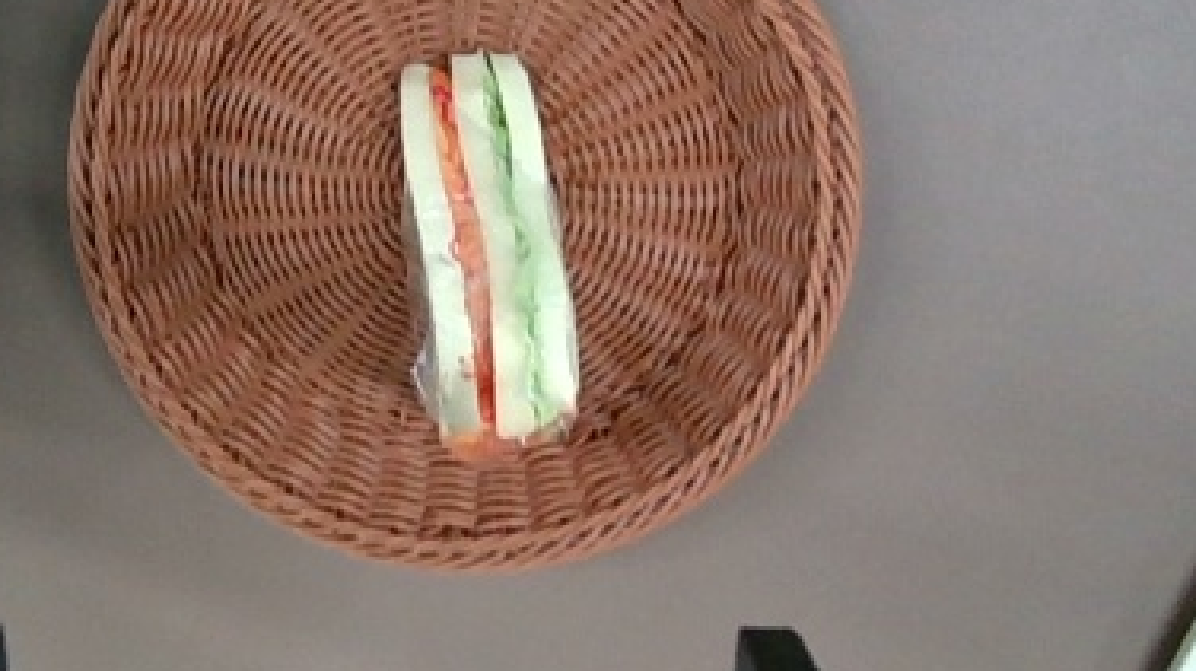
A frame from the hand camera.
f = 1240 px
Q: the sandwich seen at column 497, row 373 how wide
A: I'd say 5.0 cm.
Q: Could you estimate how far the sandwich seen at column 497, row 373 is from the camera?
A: I'd estimate 40.8 cm.
